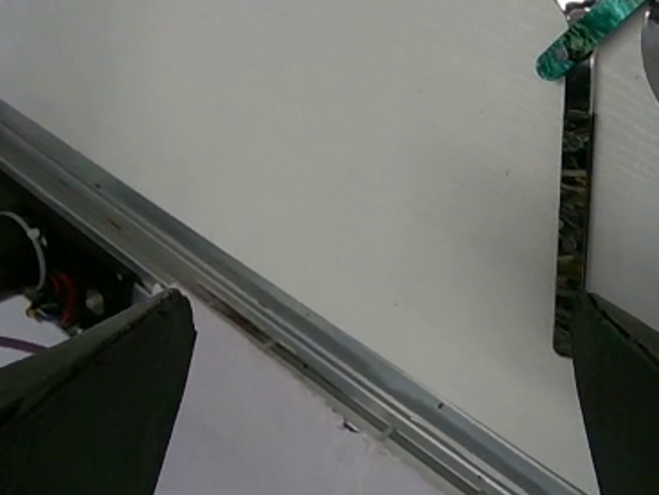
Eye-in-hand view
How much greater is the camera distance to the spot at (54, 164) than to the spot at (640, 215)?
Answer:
around 25.9 centimetres
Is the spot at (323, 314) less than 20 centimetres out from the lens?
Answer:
no
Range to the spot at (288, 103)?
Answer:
around 38.2 centimetres
